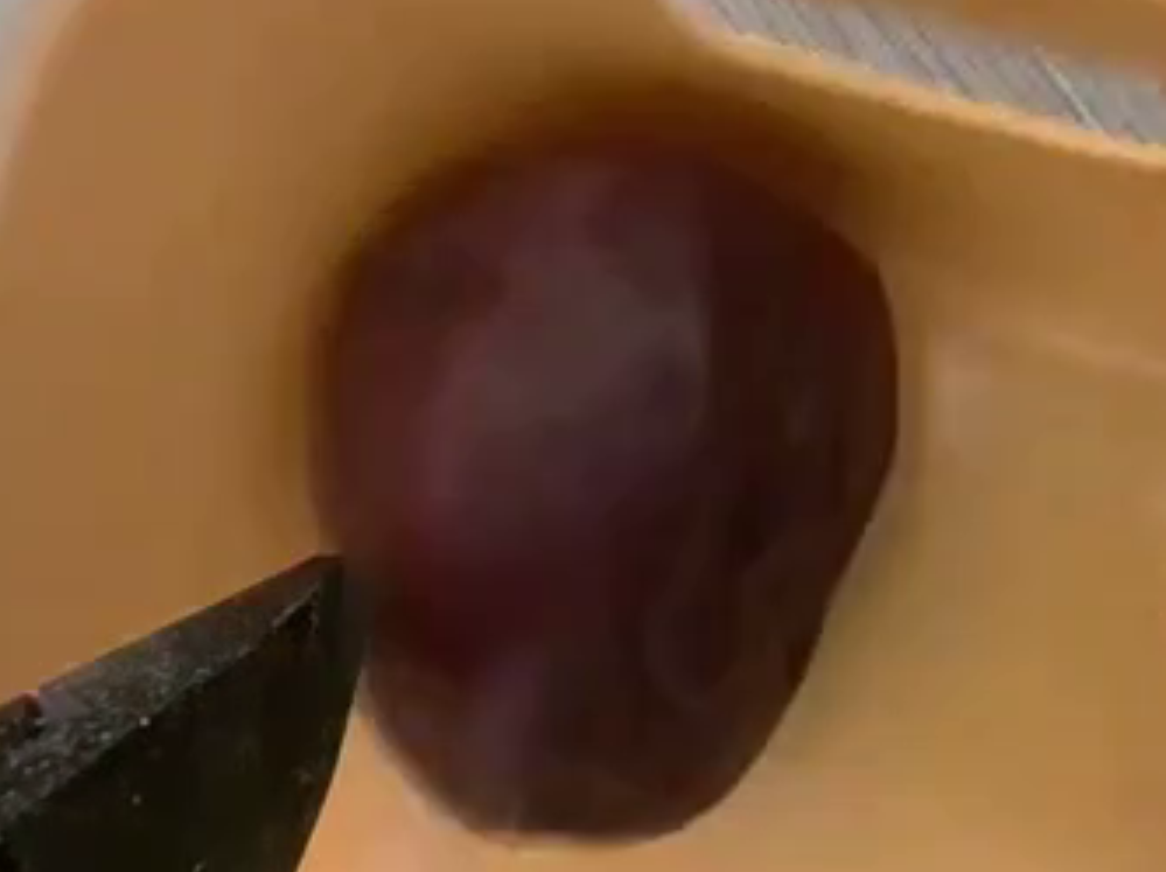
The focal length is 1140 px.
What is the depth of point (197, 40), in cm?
11.4
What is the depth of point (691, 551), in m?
0.116
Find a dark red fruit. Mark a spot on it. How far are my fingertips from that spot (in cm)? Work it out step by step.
Where the fingertips would meet: pixel (771, 594), depth ≈ 10.9 cm
Dark red fruit: pixel (604, 516), depth ≈ 11.3 cm
Ahead = object depth - fingertip depth = 11.3 - 10.9 = 0.4 cm
Right of the fingertips ≈ -1.6 cm
Down from the fingertips ≈ -0.7 cm
Total distance = √(ahead² + right² + down²) = √(0.4² + (-1.6)² + (-0.7)²) = 1.8 cm
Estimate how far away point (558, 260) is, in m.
0.116
